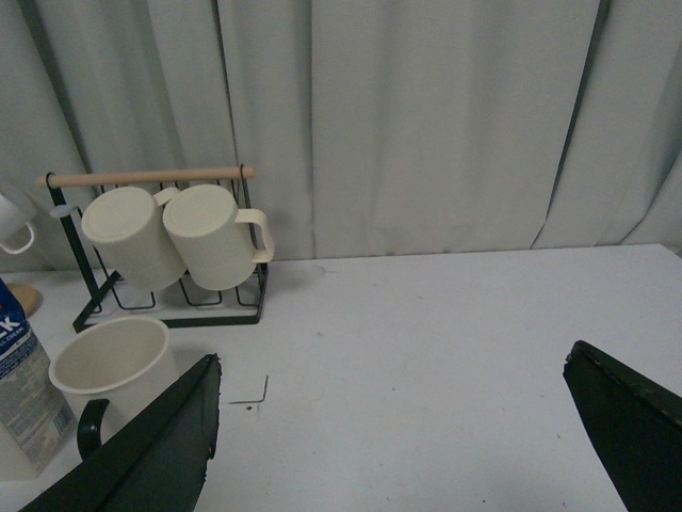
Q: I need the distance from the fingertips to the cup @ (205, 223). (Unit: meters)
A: 0.361 m
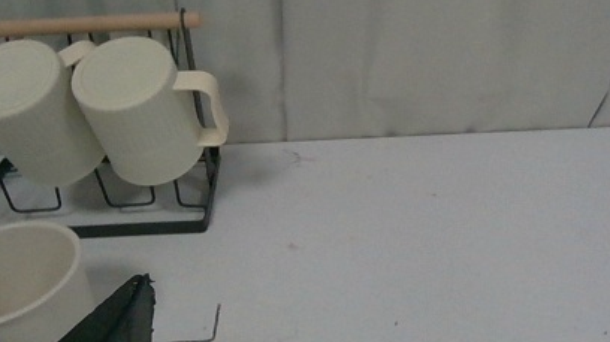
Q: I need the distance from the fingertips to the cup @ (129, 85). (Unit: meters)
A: 0.364 m
